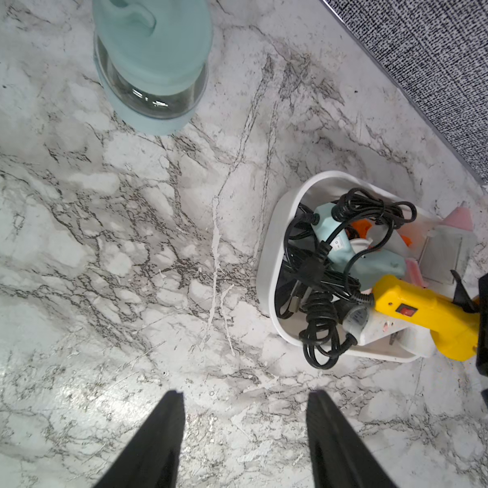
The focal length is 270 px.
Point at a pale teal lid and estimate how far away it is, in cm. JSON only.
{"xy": [155, 34], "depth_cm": 15.3}
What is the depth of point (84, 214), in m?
0.246
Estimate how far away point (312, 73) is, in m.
0.305
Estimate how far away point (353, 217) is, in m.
0.250
